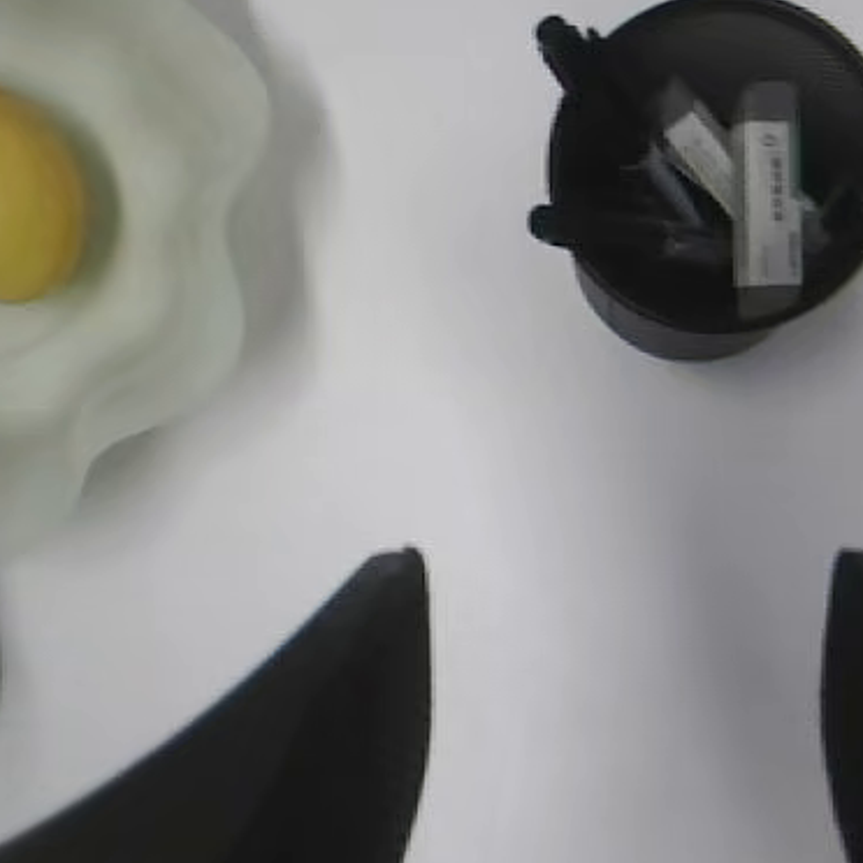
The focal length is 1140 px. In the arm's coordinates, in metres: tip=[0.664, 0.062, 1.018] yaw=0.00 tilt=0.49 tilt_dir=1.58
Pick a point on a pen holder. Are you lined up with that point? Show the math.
Pen holder: at (718, 42)
Spot straight below the gripper: (616, 526)
Error right in the picture: about 0.023 m
Error up in the picture: about 0.119 m
Picture right, in the arm's axes = (cos(yaw), sin(yaw)) = (cos(0.00), sin(0.00)) = (1.000, 0.000)
Picture up, in the arm's axes = (-sin(yaw), cos(yaw)) = (0.000, 1.000)
Move = error right * picture right + error up * picture up = 0.023 * (1.000, 0.000) + 0.119 * (0.000, 1.000) = (0.023, 0.119) m
Target = tip + move = (0.664, 0.062) + (0.023, 0.119) = (0.687, 0.181) m
Distance to move = sqrt(0.023^2 + 0.119^2) = 0.121 m
Lined up (within 0.02 m)? 0.121 >= 0.02, so no
